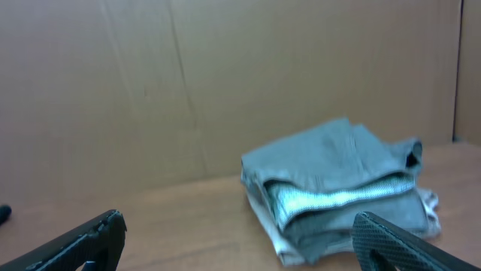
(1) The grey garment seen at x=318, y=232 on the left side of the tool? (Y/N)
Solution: N
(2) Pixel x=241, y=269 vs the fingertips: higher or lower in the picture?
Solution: lower
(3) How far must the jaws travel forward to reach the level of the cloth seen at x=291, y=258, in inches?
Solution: 7in
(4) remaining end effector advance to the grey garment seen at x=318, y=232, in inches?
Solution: 7in
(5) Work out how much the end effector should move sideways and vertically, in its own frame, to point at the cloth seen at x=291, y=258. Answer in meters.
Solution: right 0.07m, down 0.23m
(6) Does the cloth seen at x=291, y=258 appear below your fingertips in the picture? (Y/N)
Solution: Y
